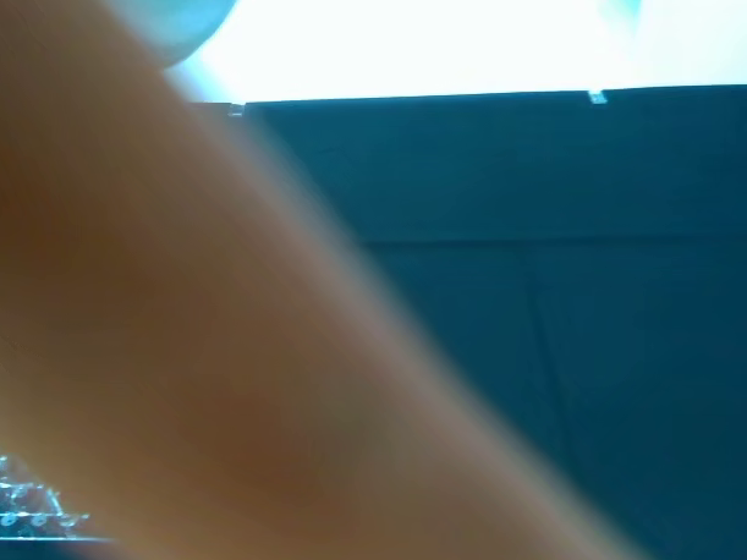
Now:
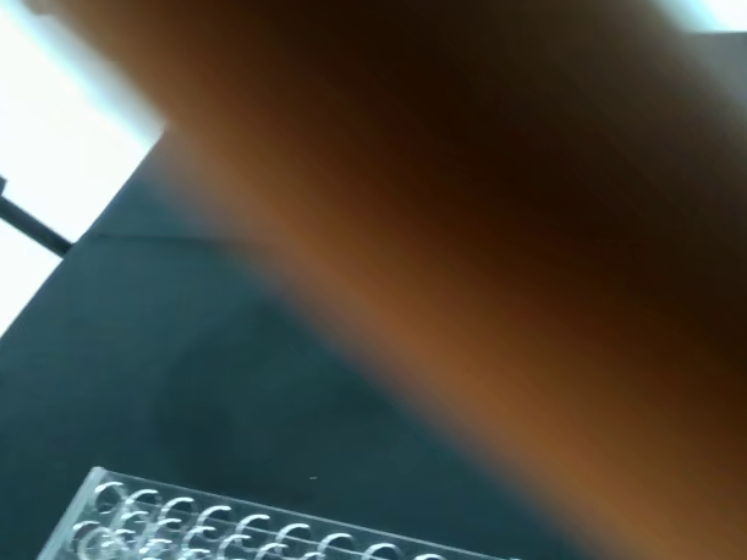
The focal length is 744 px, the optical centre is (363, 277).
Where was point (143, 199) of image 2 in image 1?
out of view
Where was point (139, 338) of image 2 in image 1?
out of view
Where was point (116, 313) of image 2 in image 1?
out of view
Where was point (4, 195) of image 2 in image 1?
out of view
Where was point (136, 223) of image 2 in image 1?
out of view
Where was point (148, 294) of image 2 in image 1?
out of view
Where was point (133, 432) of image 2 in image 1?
out of view
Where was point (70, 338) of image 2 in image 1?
out of view
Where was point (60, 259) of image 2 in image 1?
out of view
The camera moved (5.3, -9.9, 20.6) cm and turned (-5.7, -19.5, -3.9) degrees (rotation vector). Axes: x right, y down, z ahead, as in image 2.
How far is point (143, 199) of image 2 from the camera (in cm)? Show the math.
Match in image 1: out of view, so can't triangulate
Depth ≈ 75.8 cm
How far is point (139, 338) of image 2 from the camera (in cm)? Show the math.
Match in image 1: out of view, so can't triangulate
Depth ≈ 61.5 cm
